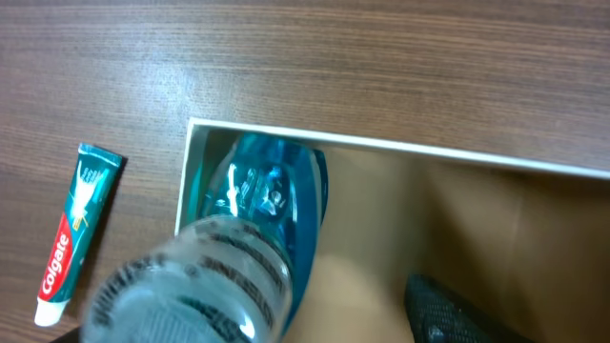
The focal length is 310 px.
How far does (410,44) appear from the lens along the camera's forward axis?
0.209 meters

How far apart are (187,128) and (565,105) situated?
0.259 meters

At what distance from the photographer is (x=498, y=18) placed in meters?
0.200

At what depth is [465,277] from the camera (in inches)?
8.26

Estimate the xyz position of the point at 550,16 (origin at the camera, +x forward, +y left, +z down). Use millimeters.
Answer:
(196, -159, -99)

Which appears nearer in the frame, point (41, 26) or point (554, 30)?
point (554, 30)

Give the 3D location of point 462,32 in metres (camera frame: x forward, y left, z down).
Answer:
(0.204, -0.107, -0.091)

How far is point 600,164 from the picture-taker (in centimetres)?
19.6

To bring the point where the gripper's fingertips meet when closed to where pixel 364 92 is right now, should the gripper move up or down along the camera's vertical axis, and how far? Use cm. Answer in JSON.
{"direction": "up", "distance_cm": 8.9}

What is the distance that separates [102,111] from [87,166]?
4.4 cm

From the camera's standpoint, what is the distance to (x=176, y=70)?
23.1 centimetres

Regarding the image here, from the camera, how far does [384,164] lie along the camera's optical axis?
8.39 inches

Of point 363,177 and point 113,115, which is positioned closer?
point 363,177

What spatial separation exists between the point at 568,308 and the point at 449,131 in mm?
140

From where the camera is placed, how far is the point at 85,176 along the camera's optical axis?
0.762 feet

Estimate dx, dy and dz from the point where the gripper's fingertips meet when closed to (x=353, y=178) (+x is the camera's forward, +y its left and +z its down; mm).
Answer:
(122, -36, -29)

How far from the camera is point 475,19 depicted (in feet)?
0.663

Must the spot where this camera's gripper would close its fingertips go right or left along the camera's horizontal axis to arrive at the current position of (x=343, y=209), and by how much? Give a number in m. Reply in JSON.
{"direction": "right", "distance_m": 0.029}

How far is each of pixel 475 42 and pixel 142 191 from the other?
262 millimetres

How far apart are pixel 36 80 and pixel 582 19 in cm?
39.5

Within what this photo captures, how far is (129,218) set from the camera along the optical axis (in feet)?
0.793

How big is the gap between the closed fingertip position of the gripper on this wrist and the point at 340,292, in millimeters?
141

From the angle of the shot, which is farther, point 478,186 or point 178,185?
point 178,185

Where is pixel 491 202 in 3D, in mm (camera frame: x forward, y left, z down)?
(205, -126, 21)
